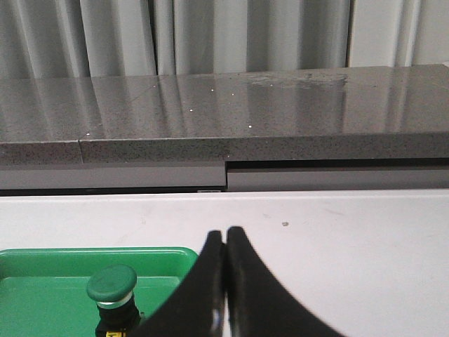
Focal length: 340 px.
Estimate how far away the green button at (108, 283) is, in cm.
26.8
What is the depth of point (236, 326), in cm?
7.3
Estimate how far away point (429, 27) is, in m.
1.02
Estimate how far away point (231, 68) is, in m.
1.13
